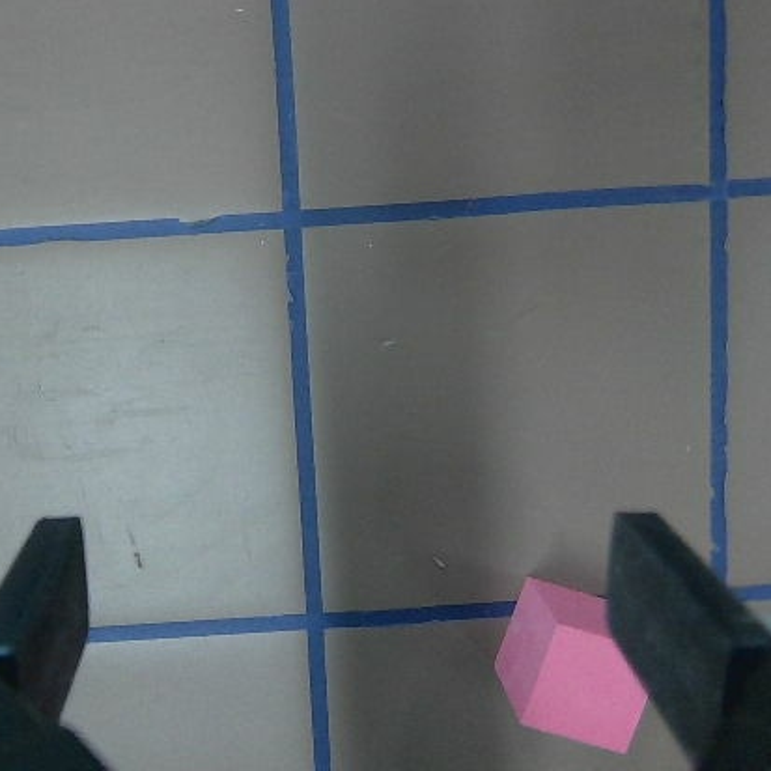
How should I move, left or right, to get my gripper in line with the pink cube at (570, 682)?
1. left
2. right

2.

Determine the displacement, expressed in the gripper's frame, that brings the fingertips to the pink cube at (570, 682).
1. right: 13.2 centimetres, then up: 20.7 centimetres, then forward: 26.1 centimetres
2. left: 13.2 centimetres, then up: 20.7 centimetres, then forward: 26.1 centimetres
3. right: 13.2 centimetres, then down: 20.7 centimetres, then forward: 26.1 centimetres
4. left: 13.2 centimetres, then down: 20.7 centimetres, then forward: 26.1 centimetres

3.

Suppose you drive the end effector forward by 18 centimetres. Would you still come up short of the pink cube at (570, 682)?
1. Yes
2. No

1.

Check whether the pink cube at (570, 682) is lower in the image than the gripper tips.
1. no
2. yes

2.

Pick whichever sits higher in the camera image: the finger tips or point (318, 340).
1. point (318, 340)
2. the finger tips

1.

